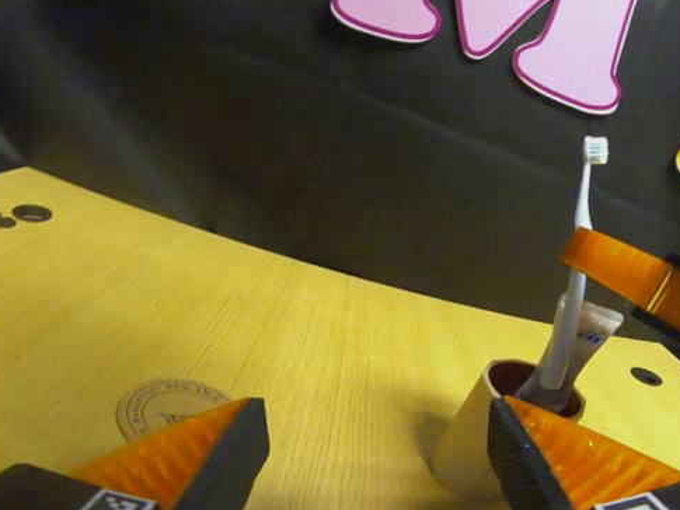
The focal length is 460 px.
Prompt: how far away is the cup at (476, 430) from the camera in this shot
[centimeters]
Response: Approximately 24.8 centimeters.

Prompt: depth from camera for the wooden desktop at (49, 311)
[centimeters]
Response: Approximately 31.9 centimeters.

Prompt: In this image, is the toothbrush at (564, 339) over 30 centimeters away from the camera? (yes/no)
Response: No.

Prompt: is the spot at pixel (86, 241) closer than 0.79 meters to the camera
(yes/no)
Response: Yes.

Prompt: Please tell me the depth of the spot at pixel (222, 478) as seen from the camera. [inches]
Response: Approximately 4.3 inches.

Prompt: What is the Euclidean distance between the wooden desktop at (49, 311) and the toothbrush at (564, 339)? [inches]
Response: Approximately 15.0 inches.

